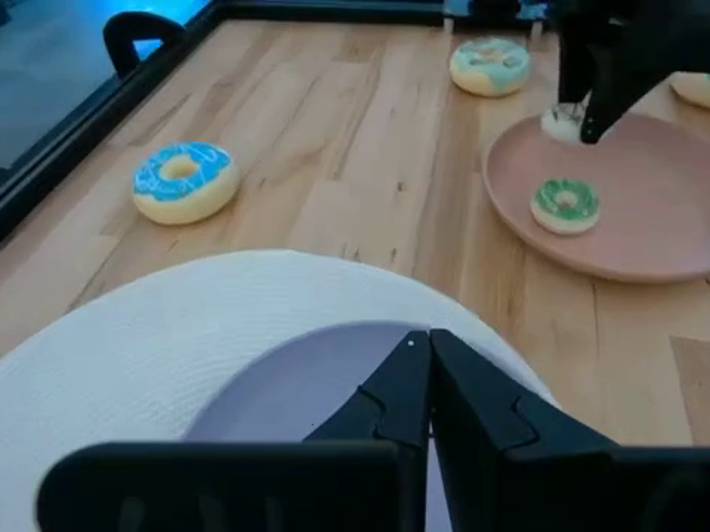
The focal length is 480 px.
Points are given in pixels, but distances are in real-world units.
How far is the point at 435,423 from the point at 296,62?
551 mm

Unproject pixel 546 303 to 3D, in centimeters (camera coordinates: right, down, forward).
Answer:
(12.5, 2.5, 30.5)

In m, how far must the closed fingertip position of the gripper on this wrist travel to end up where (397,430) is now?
0.048

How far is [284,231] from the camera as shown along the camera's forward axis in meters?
0.374

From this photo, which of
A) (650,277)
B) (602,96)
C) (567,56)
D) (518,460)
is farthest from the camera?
(567,56)

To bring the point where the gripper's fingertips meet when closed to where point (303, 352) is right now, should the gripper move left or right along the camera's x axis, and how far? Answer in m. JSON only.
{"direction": "left", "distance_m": 0.046}

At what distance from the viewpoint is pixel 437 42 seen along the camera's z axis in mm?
576

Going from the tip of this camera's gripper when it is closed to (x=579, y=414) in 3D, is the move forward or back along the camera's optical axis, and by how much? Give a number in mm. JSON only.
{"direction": "forward", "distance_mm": 146}

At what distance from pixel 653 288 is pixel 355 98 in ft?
1.103

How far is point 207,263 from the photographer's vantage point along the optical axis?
354mm

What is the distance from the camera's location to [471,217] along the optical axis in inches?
14.39

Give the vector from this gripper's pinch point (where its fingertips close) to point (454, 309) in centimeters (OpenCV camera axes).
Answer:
(4.7, 0.8, 19.7)

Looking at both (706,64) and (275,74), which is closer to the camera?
(706,64)

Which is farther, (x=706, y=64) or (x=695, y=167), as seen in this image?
(x=695, y=167)

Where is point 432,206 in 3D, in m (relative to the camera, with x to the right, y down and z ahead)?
(0.062, -0.047, 0.378)

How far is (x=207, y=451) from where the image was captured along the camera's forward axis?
36 mm

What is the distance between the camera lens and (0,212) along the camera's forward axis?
0.394 metres

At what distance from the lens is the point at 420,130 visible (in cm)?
45.1

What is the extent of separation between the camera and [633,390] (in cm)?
26.0

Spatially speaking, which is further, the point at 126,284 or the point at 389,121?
the point at 389,121

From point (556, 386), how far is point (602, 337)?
0.159 ft

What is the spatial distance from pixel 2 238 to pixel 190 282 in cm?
17.4

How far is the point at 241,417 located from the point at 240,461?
0.775 feet

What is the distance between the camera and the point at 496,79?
465 mm

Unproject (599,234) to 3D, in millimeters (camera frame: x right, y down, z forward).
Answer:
(176, -23, 332)

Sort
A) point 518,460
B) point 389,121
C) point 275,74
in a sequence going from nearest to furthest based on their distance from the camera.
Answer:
point 518,460 → point 389,121 → point 275,74

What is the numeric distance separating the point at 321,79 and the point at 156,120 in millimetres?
178
